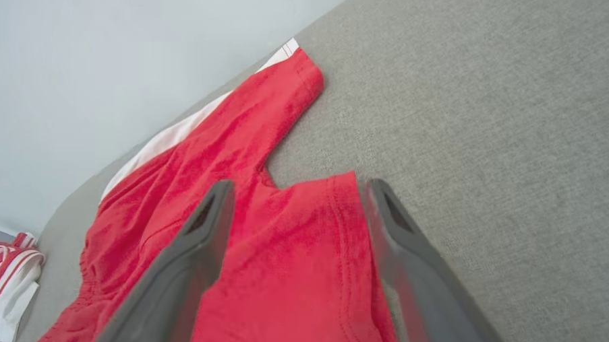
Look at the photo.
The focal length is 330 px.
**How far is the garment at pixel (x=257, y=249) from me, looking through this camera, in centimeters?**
I'd estimate 21.3cm.

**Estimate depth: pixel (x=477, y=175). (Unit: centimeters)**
It's roughly 18.2cm from the lens.

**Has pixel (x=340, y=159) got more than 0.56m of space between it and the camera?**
no

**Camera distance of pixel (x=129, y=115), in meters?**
That's 0.695m.

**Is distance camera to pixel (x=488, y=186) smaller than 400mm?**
yes

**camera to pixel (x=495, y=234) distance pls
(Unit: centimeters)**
About 16.5cm.

